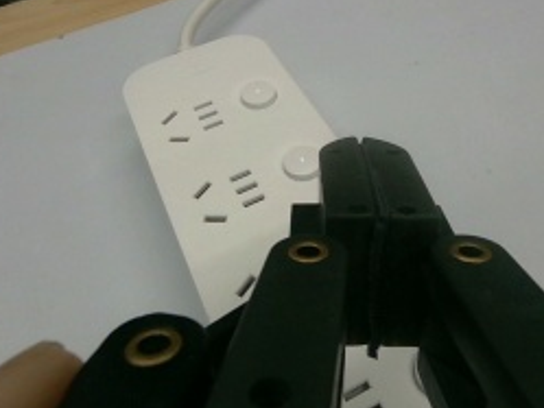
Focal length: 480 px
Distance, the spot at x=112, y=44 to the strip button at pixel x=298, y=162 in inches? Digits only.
6.8
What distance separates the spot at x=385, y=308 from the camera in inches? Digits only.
3.4
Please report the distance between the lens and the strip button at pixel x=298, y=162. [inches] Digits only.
6.9
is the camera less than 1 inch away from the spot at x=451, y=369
No
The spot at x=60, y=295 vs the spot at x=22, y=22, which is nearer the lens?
spot at x=60, y=295
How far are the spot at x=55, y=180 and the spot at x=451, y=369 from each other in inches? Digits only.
8.2
